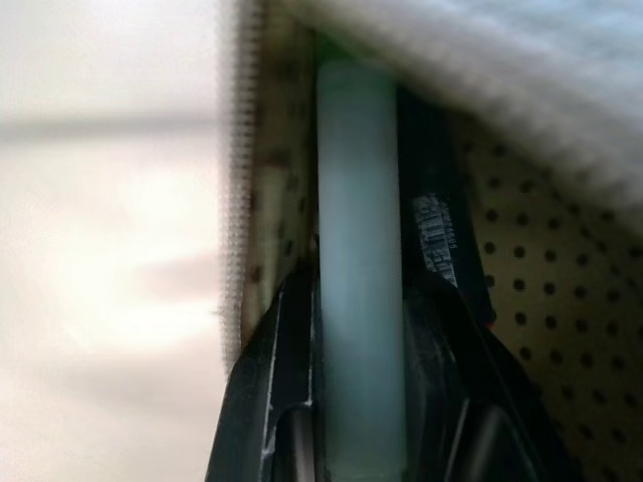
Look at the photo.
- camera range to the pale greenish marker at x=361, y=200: 71 mm
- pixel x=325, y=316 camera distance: 72 mm
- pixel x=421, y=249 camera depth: 88 mm
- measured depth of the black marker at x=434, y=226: 88 mm
